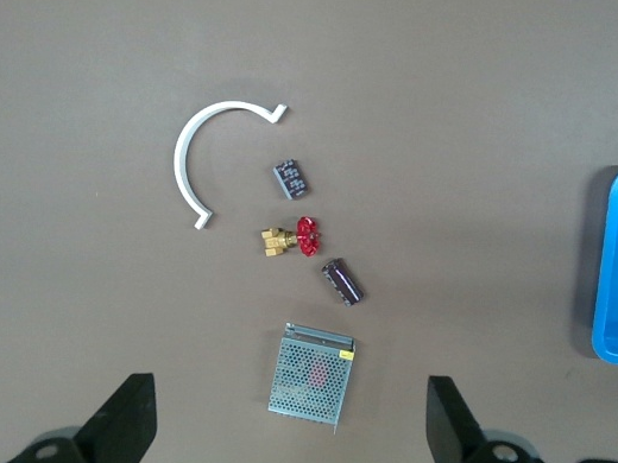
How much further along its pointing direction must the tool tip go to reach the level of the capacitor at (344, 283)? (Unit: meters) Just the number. 0.445
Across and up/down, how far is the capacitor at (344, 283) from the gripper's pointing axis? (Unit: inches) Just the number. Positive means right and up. (1.6, -2.0)
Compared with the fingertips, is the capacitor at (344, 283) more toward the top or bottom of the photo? top
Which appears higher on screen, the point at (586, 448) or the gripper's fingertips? the gripper's fingertips
